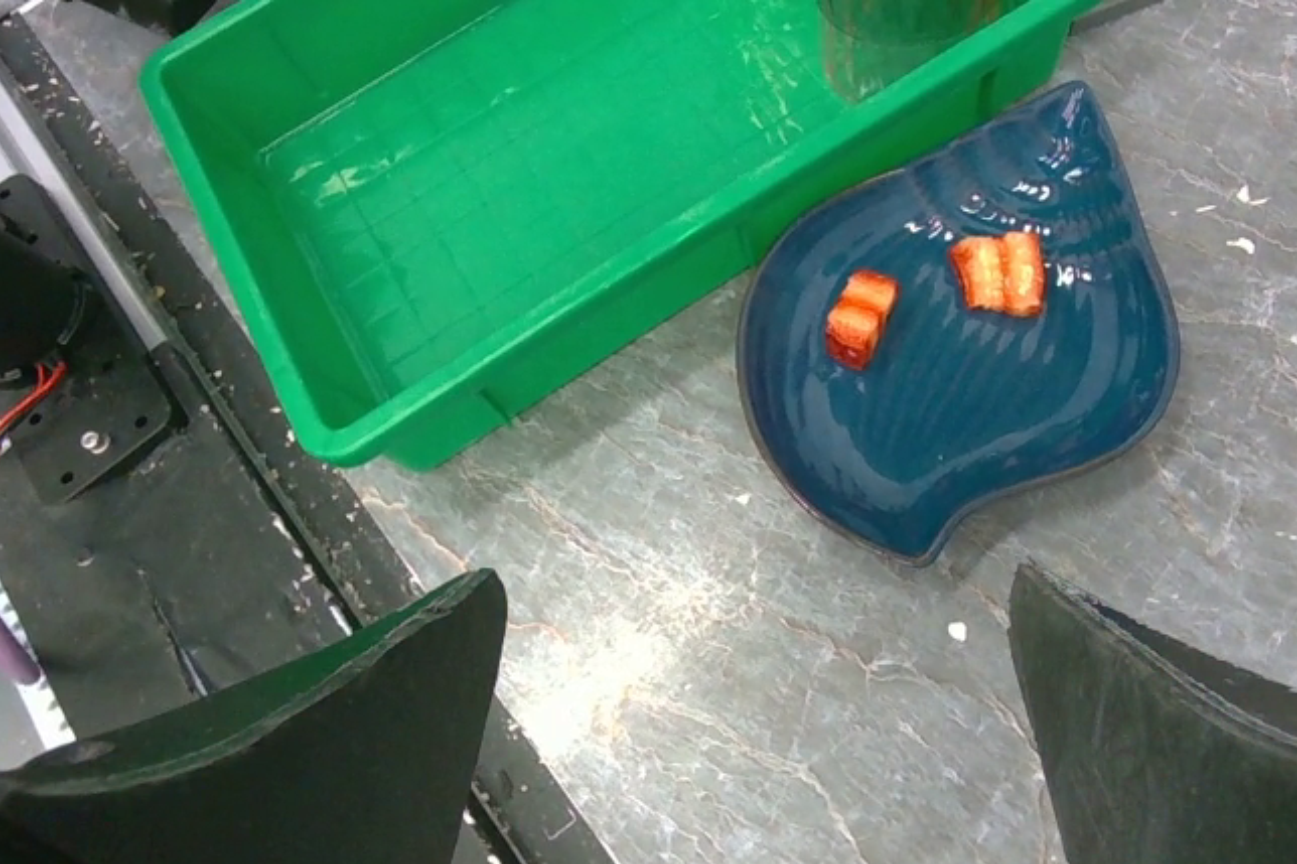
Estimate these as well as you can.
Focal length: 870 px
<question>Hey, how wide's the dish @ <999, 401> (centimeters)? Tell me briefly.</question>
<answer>Maybe 16.9cm.</answer>
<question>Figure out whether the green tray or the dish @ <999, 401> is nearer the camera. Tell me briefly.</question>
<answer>That would be the dish.</answer>
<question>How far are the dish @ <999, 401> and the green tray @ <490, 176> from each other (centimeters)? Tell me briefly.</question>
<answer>Straight line: 26.9cm.</answer>
